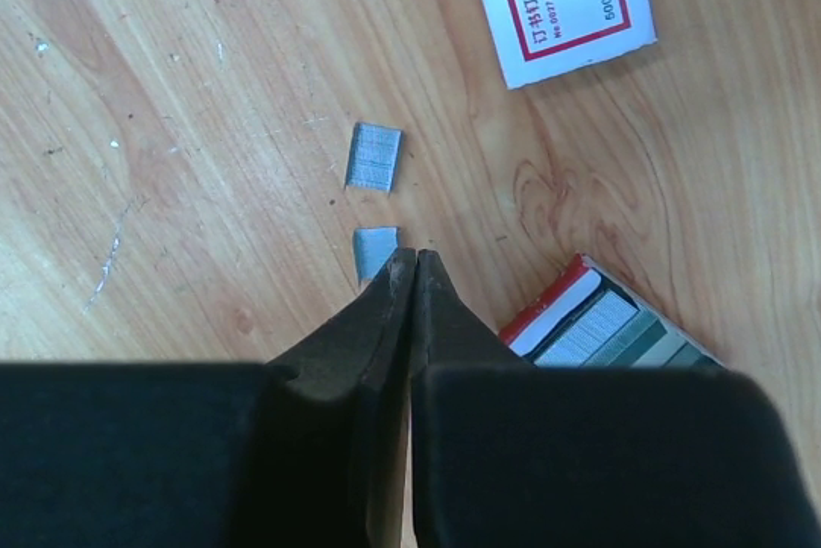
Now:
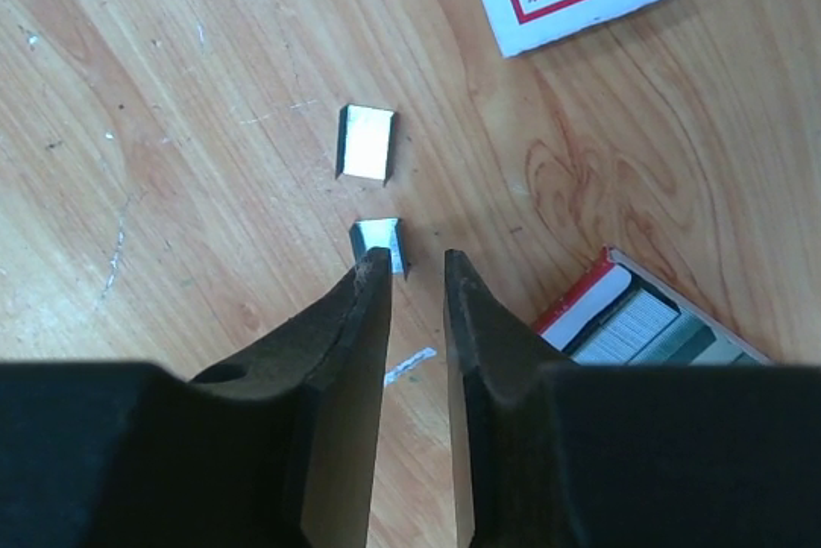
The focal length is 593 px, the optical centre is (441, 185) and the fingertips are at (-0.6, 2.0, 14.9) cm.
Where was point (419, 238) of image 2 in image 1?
[415, 245]
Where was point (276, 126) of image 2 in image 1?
[287, 140]
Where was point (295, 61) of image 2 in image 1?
[310, 81]
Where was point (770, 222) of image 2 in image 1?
[711, 233]
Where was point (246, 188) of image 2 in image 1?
[252, 197]
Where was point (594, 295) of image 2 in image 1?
[569, 295]
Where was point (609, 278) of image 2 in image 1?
[583, 280]
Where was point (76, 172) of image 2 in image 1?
[75, 178]
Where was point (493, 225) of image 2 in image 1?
[482, 234]
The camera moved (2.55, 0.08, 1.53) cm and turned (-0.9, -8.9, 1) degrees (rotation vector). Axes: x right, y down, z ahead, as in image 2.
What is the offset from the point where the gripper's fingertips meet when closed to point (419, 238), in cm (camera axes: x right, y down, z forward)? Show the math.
Match in image 1: (415, 245)
Lens distortion: small
Corrected for the turn = (415, 245) rotated by (0.9, 8.9, -1) degrees = (508, 236)
Parallax in x = 508 - 419 = 89 px
Pixels from centre = 508 - 441 = 67 px
Depth = (focal length · move right - pixels from centre · move ahead) / parallax = (593 · 2.55 - 67 · 1.53) / 89 = (1512.15 - 102.51) / 89 = 1409.64 / 89 = 15.8 cm
Right of the camera = (x - centre x) · depth / focal length = (419 - 441) · 15.8 / 593 = -0.6 cm
Down from the camera = (y - centre y) · depth / focal length = (238 - 185) · 15.8 / 593 = 1.4 cm
From the fingertips = (right, down, depth) - fingertips = (-0.6, 1.4, 15.8) - (-0.6, 2.0, 14.9) = (0.0, -0.6, 0.9) cm
Between the fingers? maybe
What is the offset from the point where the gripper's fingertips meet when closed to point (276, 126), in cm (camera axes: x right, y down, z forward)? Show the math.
Match in image 1: (287, 140)
Lens distortion: small
Corrected for the turn = (287, 140) rotated by (0.9, 8.9, -1) degrees = (381, 134)
Parallax in x = 381 - 276 = 105 px
Pixels from centre = 381 - 441 = -60 px
Depth = (focal length · move right - pixels from centre · move ahead) / parallax = (593 · 2.55 - (-60) · 1.53) / 105 = (1512.15 - (-91.8)) / 105 = 1603.95 / 105 = 15.3 cm
Right of the camera = (x - centre x) · depth / focal length = (276 - 441) · 15.3 / 593 = -4.3 cm
Down from the camera = (y - centre y) · depth / focal length = (126 - 185) · 15.3 / 593 = -1.5 cm
From the fingertips = (right, down, depth) - fingertips = (-4.3, -1.5, 15.3) - (-0.6, 2.0, 14.9) = (-3.7, -3.5, 0.4) cm
Between the fingers? no
